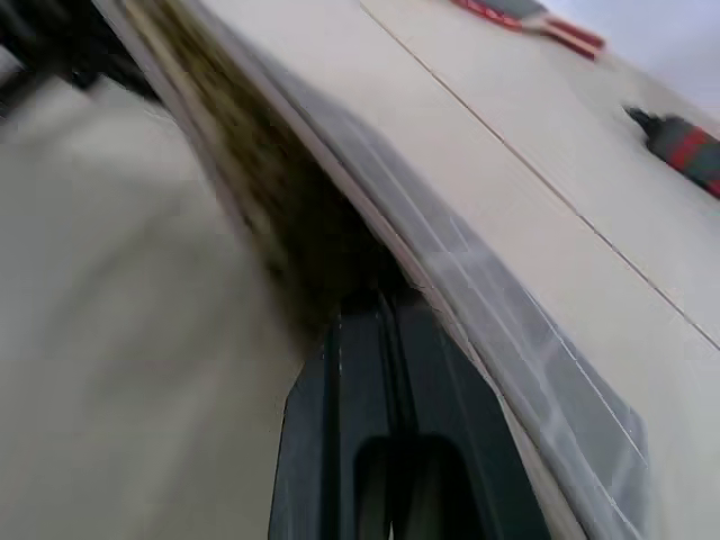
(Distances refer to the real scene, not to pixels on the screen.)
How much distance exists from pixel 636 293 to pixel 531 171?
0.342 ft

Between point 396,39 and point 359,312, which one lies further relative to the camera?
point 396,39

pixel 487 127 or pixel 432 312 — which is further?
pixel 487 127

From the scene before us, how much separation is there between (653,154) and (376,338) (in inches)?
17.36

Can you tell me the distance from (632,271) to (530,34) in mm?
361

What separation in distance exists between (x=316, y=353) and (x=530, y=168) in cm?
28.5

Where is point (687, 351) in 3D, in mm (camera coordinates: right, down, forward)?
(177, 44, 232)

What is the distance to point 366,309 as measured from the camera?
78 millimetres

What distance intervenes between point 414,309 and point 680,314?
0.253 m

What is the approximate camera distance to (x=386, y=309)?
78 mm

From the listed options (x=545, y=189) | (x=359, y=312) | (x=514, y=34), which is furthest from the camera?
(x=514, y=34)

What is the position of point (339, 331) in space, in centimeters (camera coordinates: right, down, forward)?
(-0.2, 1.0, 7.2)

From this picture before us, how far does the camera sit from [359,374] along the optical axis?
65 millimetres

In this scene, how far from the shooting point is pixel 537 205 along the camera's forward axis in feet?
0.922

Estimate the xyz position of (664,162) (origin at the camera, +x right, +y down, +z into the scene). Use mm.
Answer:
(281, -97, 398)

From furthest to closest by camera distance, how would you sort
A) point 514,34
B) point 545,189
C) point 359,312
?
point 514,34
point 545,189
point 359,312

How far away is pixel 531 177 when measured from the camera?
0.993 ft

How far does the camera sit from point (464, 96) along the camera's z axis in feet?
1.144

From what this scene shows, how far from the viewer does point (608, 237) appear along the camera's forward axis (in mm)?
286

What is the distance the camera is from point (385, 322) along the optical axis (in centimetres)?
7.6

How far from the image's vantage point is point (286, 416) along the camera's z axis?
64 millimetres

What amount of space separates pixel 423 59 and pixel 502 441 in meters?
0.370
